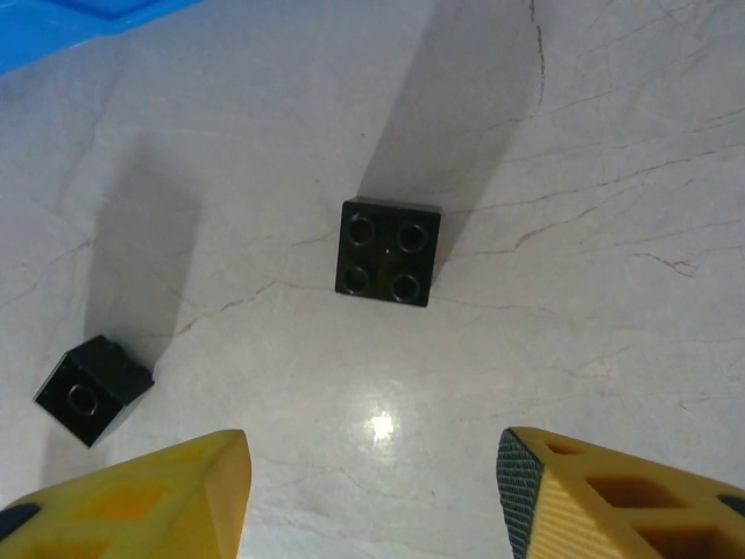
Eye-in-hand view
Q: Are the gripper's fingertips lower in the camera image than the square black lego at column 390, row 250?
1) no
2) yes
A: 2)
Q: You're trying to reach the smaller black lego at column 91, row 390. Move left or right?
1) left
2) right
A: 1)
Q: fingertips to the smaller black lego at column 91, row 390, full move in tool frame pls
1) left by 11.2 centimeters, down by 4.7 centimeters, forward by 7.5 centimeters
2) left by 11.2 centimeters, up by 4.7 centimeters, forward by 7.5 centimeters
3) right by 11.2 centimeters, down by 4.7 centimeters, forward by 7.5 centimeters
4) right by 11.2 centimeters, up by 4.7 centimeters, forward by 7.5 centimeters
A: 1)
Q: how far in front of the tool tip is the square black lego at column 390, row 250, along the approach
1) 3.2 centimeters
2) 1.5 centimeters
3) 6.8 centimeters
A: 3)
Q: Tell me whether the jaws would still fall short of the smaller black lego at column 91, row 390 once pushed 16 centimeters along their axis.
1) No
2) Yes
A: 1)
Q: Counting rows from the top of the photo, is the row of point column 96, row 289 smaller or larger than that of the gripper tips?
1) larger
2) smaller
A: 2)
